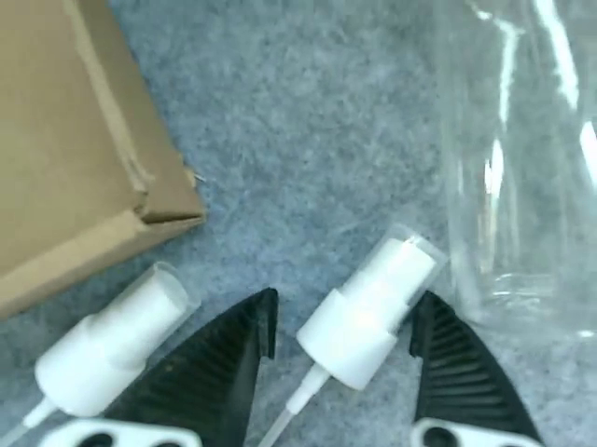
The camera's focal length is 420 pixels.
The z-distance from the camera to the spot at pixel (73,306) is thirteen centimetres.
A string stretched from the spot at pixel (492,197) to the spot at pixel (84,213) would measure twelve centimetres.
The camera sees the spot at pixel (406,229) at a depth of twelve centimetres.
